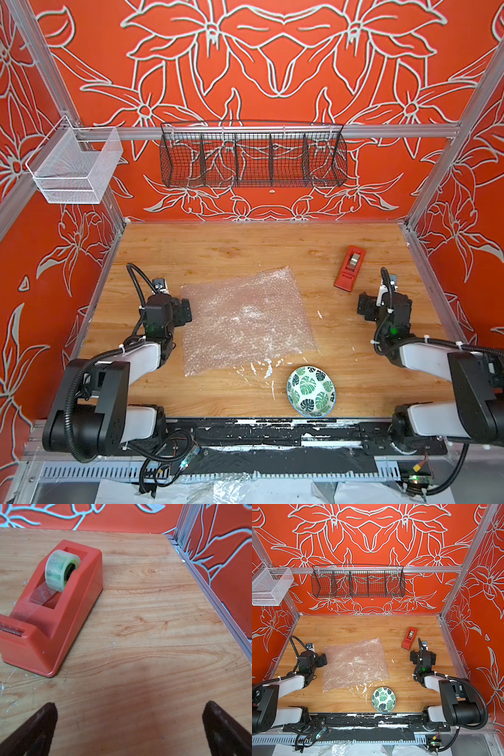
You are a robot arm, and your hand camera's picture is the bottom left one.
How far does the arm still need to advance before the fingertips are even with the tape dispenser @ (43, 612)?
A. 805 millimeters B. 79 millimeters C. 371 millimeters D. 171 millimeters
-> B
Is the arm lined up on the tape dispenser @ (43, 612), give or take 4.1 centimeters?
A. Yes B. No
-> B
